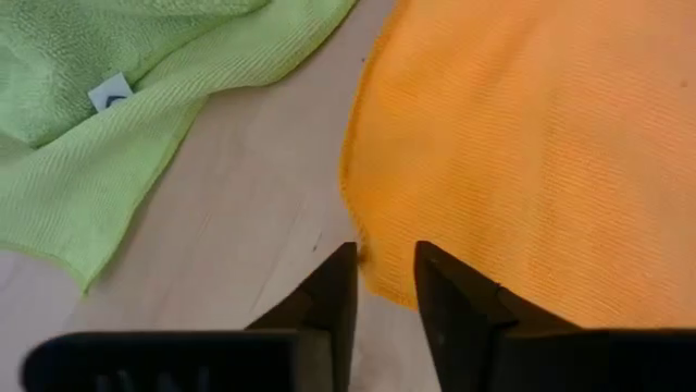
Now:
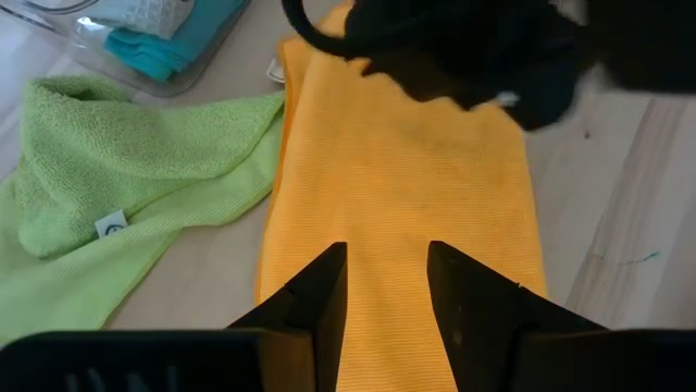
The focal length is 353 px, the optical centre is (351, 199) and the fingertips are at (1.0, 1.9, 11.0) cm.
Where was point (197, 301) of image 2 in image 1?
[243, 195]
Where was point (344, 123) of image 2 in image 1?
out of view
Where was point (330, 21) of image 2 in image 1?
out of view
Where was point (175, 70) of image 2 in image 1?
out of view
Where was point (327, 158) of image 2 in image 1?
out of view
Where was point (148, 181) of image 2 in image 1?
[149, 23]
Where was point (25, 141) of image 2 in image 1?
out of view
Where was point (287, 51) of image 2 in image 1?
out of view
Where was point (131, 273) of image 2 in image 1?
[149, 161]
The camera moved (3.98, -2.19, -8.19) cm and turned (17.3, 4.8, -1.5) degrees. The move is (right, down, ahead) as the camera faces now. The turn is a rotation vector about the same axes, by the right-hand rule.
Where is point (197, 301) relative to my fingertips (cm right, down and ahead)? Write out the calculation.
In image 1: (243, 195)
Lens distortion: small
Without the rotation = (243, 195) rotated by (-17.3, -4.8, 1.5) degrees = (203, 303)
Parallax in x = 203 - 197 = 6 px, too small to triangulate
Depth by eye ≈ 25.2 cm
Right of the camera = (x - centre x) * depth / focal length = (197 - 351) * 25.2 / 353 = -11.0 cm
Down from the camera = (y - centre y) * depth / focal length = (301 - 199) * 25.2 / 353 = 7.3 cm
Offset = (right, down, depth) - fingertips = (-11.0, 7.3, 25.2) - (1.0, 1.9, 11.0) = (-12.0, 5.4, 14.2) cm
Between the fingers? no
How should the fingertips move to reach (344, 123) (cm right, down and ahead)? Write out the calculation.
In image 1: out of view, so can't triangulate
Depth by eye ≈ 27.5 cm
Right of the camera = (x - centre x) * depth / focal length = (344 - 351) * 27.5 / 353 = -0.5 cm
Down from the camera = (y - centre y) * depth / focal length = (123 - 199) * 27.5 / 353 = -5.9 cm
Offset = (right, down, depth) - fingertips = (-0.5, -5.9, 27.5) - (1.0, 1.9, 11.0) = (-1.5, -7.8, 16.5) cm
Between the fingers? no
